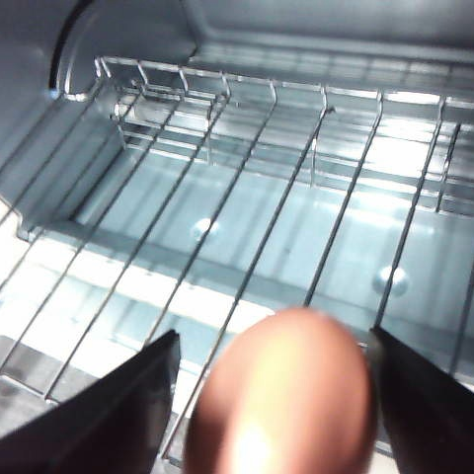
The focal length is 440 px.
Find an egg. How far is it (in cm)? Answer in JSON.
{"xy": [283, 407], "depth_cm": 9.1}
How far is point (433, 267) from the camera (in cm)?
20.8
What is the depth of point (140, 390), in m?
0.093
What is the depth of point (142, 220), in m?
0.257
